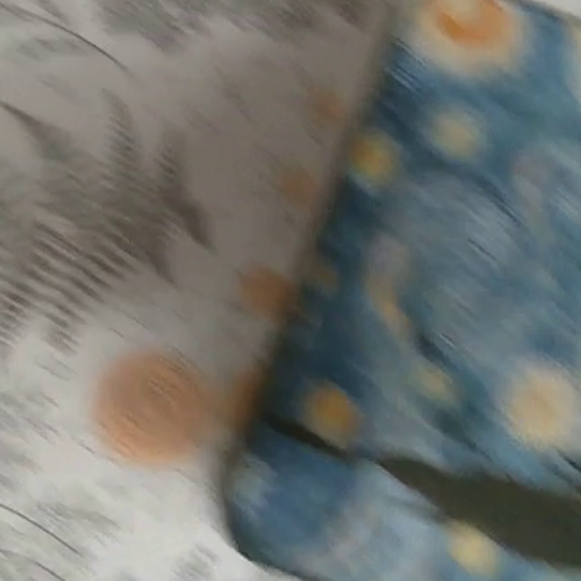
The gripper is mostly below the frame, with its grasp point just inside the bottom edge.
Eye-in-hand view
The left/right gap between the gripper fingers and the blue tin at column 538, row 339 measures eight centimetres to the right.
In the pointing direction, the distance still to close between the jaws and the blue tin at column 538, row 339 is nine centimetres.
